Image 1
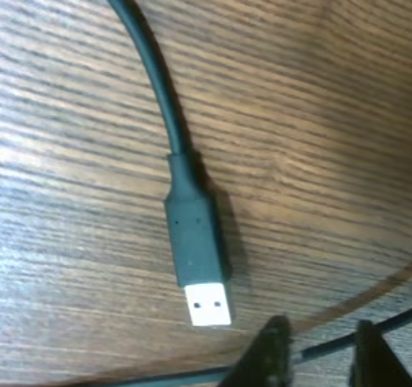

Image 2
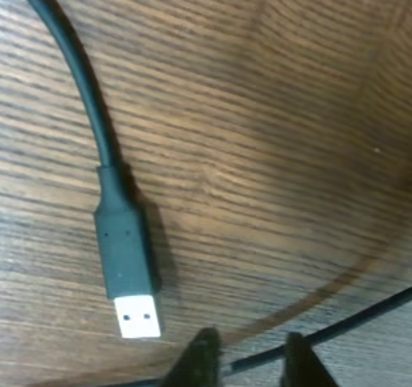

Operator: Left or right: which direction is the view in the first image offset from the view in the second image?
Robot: left
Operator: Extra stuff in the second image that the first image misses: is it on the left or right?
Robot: right
